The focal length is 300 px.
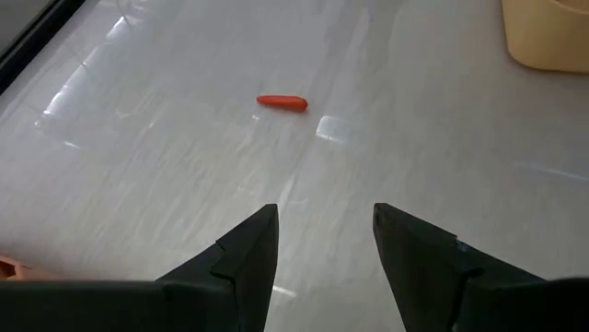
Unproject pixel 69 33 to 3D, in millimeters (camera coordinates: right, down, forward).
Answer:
(-299, -177, 387)

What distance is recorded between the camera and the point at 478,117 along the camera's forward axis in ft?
1.000

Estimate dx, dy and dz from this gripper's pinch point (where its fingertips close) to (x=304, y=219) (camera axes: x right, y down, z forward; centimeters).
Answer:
(-0.4, 2.7, 16.1)

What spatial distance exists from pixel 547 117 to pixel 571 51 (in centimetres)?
6.4

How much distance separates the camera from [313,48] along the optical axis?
1.165 ft

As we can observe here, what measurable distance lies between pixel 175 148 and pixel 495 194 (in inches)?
12.35

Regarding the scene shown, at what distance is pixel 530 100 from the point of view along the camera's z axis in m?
0.310

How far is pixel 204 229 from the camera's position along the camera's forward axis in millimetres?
272

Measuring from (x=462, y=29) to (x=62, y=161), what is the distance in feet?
1.557

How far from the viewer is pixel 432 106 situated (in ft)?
1.027

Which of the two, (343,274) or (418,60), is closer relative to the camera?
(343,274)

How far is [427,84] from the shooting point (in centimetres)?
32.5

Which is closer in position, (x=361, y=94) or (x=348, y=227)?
(x=348, y=227)

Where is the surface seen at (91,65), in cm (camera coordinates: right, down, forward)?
(-25.2, -12.6, 36.2)

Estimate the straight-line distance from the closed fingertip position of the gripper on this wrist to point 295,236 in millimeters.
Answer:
161

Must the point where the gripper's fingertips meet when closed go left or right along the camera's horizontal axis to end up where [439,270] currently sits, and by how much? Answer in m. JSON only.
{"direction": "right", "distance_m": 0.021}

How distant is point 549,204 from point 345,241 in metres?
0.187

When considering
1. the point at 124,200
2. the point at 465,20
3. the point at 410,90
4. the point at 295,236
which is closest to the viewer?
the point at 295,236

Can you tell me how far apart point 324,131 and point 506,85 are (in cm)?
20.5

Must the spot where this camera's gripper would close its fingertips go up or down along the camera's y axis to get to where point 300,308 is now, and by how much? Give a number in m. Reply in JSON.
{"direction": "down", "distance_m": 0.094}

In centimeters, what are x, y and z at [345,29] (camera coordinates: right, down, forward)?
(6.0, -17.1, 36.5)

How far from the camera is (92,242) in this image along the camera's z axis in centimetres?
27.2

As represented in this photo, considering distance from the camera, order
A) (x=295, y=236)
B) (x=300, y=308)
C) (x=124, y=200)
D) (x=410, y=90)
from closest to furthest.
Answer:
(x=300, y=308) → (x=295, y=236) → (x=124, y=200) → (x=410, y=90)

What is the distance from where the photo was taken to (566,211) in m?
0.261

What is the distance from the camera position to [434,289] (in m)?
0.066

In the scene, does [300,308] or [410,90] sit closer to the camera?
[300,308]

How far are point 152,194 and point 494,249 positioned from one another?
314 millimetres
